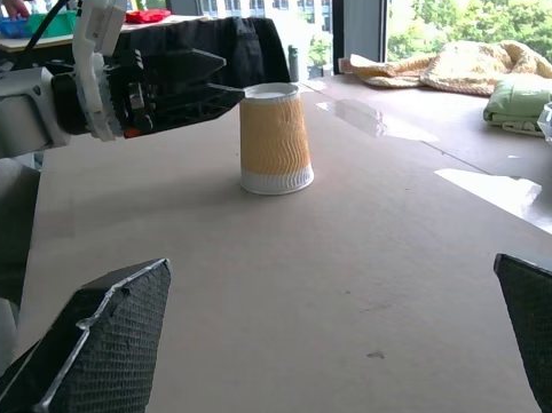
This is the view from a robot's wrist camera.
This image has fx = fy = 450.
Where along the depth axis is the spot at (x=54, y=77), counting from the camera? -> 360 mm
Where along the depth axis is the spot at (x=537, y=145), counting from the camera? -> 454 mm
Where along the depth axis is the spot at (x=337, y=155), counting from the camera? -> 480 mm
